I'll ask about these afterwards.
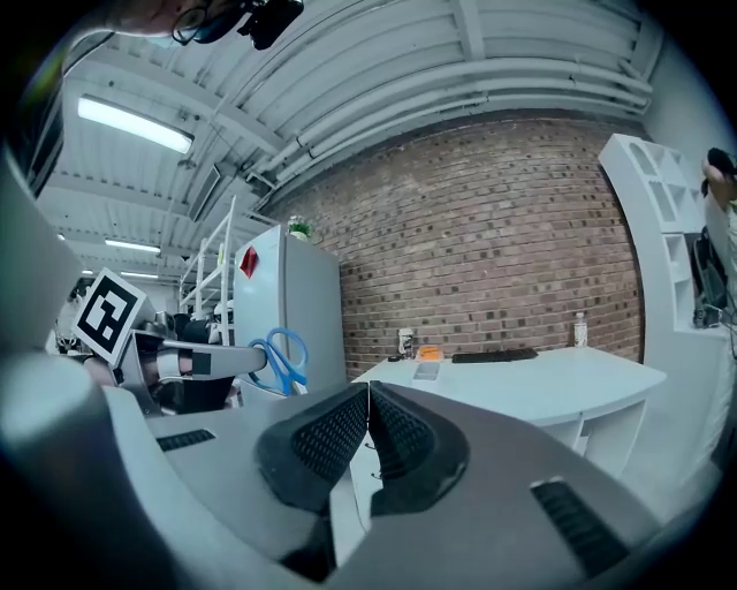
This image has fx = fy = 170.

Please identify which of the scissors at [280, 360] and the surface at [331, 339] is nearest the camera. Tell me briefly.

The scissors at [280, 360] is in front.

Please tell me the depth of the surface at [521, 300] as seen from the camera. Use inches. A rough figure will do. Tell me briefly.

31 inches.

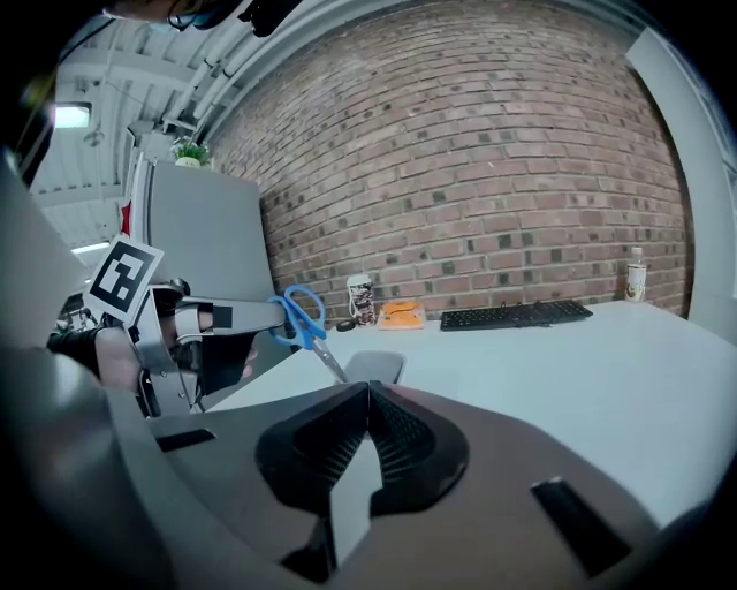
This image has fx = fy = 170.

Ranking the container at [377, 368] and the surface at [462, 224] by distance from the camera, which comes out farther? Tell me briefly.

The surface at [462, 224], by depth.

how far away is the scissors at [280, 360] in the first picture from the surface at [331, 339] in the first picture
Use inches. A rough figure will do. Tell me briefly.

Around 36 inches, point to point.

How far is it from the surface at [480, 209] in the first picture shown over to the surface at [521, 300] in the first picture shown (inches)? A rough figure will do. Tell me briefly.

Close to 23 inches.

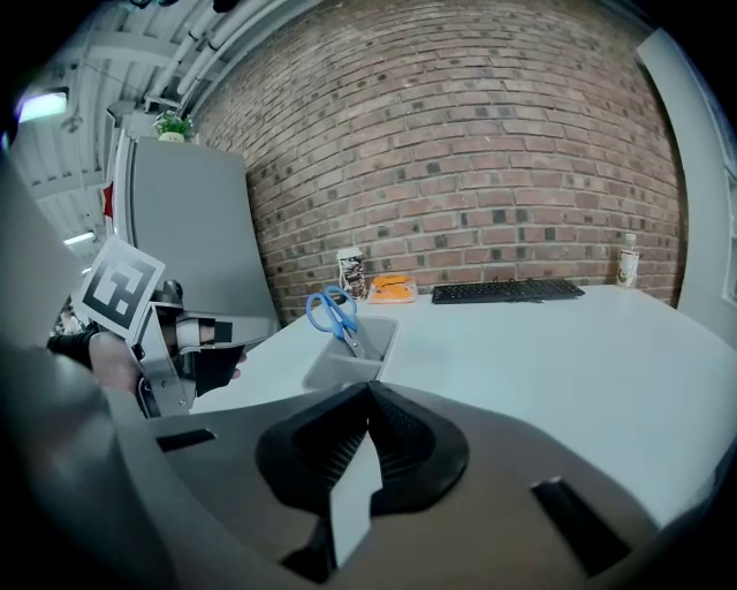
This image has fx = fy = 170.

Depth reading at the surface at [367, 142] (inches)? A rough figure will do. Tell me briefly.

19 inches from the camera.

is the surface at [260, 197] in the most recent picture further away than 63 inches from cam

No.

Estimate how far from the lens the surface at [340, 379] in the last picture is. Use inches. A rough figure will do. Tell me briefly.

8 inches from the camera.

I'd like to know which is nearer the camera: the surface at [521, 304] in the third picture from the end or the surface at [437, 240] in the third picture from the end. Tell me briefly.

Should be the surface at [521, 304] in the third picture from the end.

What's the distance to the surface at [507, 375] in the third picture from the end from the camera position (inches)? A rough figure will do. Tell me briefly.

22 inches from the camera.

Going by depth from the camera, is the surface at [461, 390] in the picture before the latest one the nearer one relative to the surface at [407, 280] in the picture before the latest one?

Yes.

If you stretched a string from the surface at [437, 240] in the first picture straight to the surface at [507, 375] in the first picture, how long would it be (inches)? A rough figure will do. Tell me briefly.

Roughly 32 inches in a straight line.

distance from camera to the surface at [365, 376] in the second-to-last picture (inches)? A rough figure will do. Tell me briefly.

Close to 9 inches.

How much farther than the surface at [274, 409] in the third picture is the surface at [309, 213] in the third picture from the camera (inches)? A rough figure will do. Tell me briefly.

23 inches more distance.

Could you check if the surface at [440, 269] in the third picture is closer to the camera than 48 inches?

Yes.

